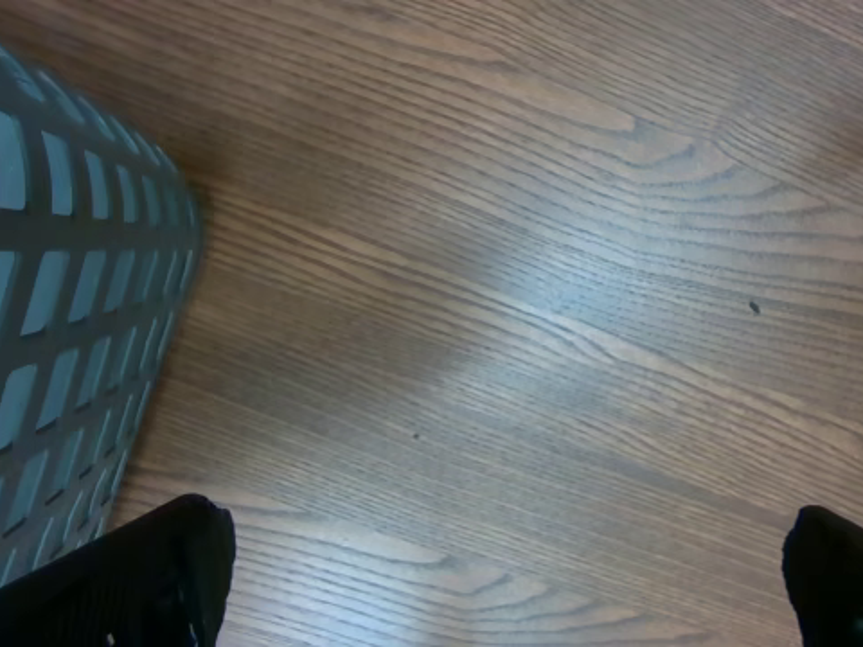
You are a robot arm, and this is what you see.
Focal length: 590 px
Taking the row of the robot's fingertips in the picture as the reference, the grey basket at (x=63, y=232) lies above it.
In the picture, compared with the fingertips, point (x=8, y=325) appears higher.
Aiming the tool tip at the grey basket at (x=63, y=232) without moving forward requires 12.4 centimeters to the left and 2.4 centimeters up.
